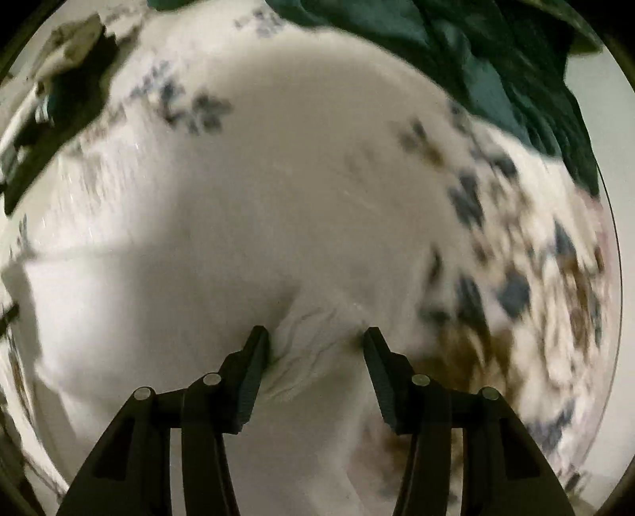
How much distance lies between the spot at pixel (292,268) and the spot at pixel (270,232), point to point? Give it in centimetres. 2.2
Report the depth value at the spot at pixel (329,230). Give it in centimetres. 12.2
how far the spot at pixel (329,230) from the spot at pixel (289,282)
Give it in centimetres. 3.2
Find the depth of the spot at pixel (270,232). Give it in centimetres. 12.1
